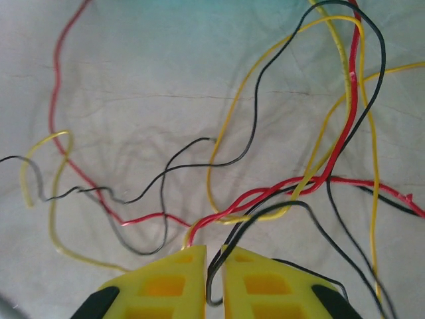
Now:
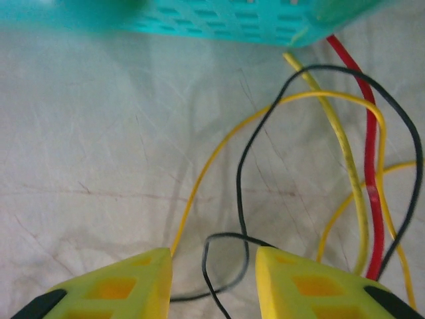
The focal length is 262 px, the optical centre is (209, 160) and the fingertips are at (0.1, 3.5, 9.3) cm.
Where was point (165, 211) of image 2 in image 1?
[220, 107]
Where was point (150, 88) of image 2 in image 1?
[219, 27]
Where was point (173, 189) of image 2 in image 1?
[226, 92]
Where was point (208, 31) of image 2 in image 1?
out of view
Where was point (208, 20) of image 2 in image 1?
out of view
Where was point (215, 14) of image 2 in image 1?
out of view
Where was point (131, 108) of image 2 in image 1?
[206, 41]
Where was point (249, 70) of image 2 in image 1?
[284, 12]
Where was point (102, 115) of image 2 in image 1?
[186, 46]
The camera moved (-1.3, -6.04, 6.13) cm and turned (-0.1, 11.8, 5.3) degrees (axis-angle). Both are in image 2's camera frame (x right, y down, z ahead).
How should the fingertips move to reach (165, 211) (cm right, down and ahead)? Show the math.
In image 1: (220, 107)
Lens distortion: small
Corrected for the turn = (220, 107) rotated by (0.1, -11.8, -5.3) degrees = (161, 107)
Parallax in y = 107 - 211 = -104 px
Pixels from centre = 107 - 160 = -53 px
Depth = (focal length × move down - pixels from centre × move ahead) / parallax = (262 × (-6.04) - (-53) × 6.13) / (-104) = (-1582.48 - (-324.89)) / (-104) = -1257.59 / (-104) = 12.1 cm
Right of the camera = (x - centre x) × depth / focal length = (165 - 209) × 12.1 / 262 = -2.0 cm
Down from the camera = (y - centre y) × depth / focal length = (211 - 160) × 12.1 / 262 = 2.4 cm
From the fingertips = (right, down, depth) - fingertips = (-2.0, 2.4, 12.1) - (0.1, 3.5, 9.3) = (-2.1, -1.1, 2.8) cm
Would the fingertips close on that exact spot? no
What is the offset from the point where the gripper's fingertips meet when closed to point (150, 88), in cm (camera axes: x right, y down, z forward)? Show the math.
In image 1: (219, 27)
Lens distortion: small
Corrected for the turn = (219, 27) rotated by (0.1, -11.8, -5.3) degrees = (152, 26)
Parallax in y = 26 - 88 = -62 px
Pixels from centre = 26 - 160 = -134 px
Depth = (focal length × move down - pixels from centre × move ahead) / parallax = (262 × (-6.04) - (-134) × 6.13) / (-62) = (-1582.48 - (-821.42)) / (-62) = -761.06 / (-62) = 12.3 cm
Right of the camera = (x - centre x) × depth / focal length = (150 - 209) × 12.3 / 262 = -2.8 cm
Down from the camera = (y - centre y) × depth / focal length = (88 - 160) × 12.3 / 262 = -3.4 cm
From the fingertips = (right, down, depth) - fingertips = (-2.8, -3.4, 12.3) - (0.1, 3.5, 9.3) = (-2.9, -6.9, 3.0) cm
Would the fingertips close on that exact spot? no
